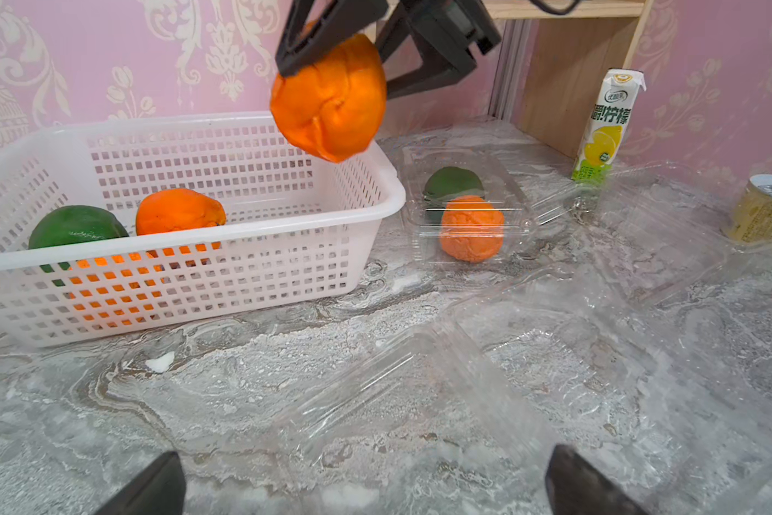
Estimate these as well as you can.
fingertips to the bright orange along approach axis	277 millimetres.
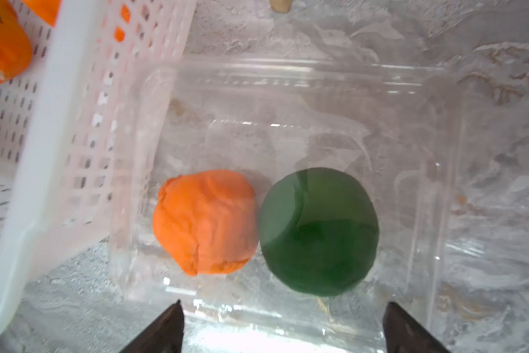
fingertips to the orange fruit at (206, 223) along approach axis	50 millimetres.
